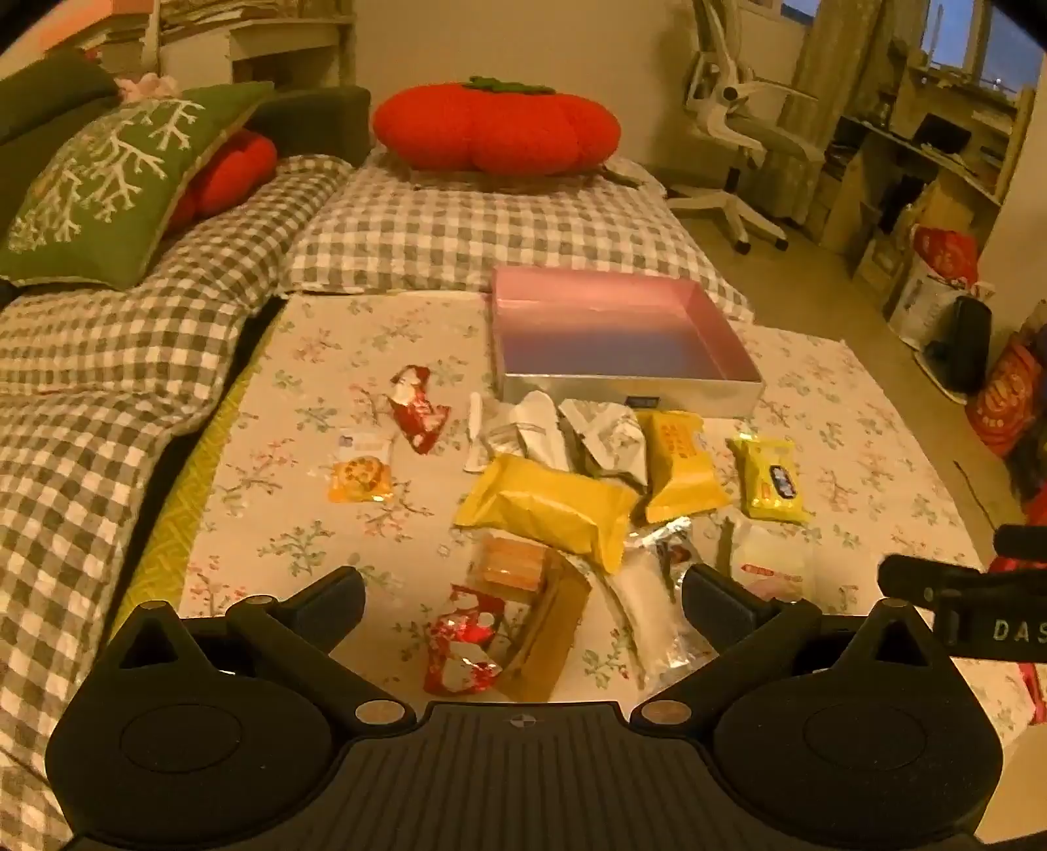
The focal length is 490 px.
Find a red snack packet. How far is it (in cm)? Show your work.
Pixel: (416, 415)
Edge pixels: (400, 372), (436, 441)
Size in pixels = √((436 - 400)² + (441 - 372)²) = 78 px
Real size ≈ 6.3 cm
Distance from the camera = focal length × real size / size in pixels = 490 × 6.3 / 78 = 39.6 cm
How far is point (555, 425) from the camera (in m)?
0.382
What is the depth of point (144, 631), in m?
0.068
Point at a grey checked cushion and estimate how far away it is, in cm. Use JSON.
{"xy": [394, 228], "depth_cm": 51.6}
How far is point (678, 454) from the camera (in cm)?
35.0
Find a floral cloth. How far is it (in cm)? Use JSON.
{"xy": [270, 536], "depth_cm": 31.7}
